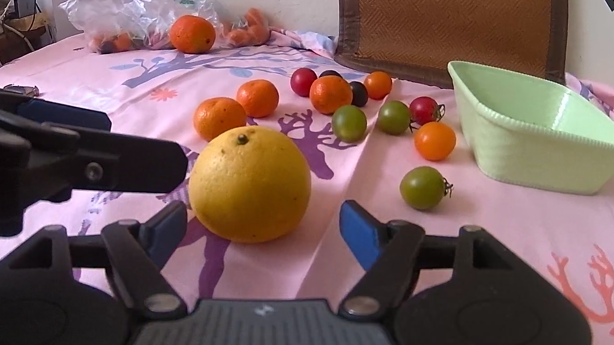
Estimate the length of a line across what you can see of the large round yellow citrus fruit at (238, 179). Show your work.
Real span ~ 5.4 cm
Edges: (196, 160), (306, 209)
Span in pixels = sqrt((306 - 196)**2 + (209 - 160)**2) = 120 px
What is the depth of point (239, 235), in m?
0.146
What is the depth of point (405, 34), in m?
0.489
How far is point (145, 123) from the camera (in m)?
0.291
